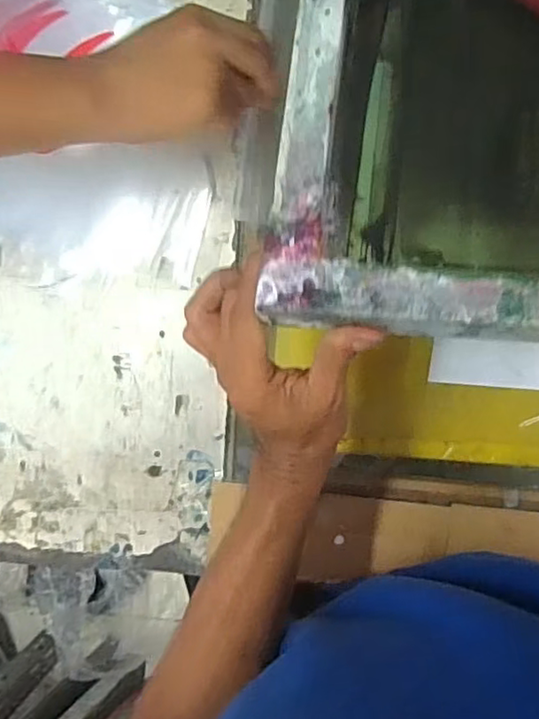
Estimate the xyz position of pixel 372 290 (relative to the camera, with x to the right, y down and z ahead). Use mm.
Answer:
(56, -37, 319)

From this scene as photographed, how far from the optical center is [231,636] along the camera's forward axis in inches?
15.19

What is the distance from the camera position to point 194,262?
0.521 meters

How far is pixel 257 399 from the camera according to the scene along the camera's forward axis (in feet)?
1.165

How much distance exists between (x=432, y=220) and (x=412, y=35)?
138mm

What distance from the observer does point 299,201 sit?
33.5cm

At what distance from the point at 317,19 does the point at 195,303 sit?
0.615ft

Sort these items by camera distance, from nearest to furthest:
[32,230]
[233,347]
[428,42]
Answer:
[233,347] < [428,42] < [32,230]

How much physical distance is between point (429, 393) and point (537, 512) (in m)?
0.137

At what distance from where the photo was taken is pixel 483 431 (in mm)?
545

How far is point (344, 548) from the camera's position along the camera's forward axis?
525 mm

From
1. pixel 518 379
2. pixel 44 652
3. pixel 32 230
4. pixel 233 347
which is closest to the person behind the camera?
pixel 233 347

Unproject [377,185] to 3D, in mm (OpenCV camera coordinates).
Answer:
(69, -111, 374)

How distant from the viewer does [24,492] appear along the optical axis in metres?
0.566

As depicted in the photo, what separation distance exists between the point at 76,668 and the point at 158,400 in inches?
37.12

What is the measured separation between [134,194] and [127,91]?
130 mm

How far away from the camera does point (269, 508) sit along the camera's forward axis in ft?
1.290

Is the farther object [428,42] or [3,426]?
[3,426]

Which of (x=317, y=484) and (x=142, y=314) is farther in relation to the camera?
(x=142, y=314)

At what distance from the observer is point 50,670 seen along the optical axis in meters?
1.296

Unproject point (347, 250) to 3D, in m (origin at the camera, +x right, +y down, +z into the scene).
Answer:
(0.049, -0.067, 0.365)

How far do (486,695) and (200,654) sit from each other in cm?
20.1
